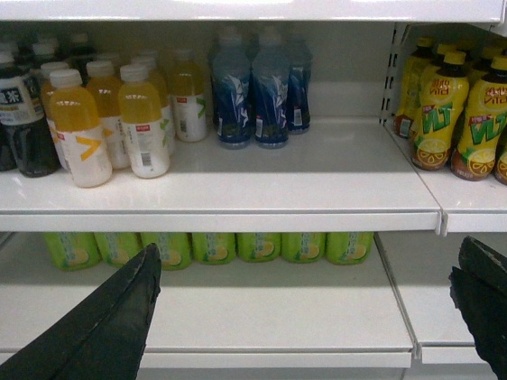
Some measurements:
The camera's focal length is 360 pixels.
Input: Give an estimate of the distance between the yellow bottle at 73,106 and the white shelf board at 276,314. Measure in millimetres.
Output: Approximately 510 millimetres.
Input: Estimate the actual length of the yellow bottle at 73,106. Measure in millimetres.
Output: Approximately 185 millimetres.
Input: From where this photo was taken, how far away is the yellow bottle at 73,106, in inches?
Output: Close to 21.2 inches.
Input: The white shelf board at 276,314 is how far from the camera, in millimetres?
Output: Roughly 699 millimetres from the viewpoint.
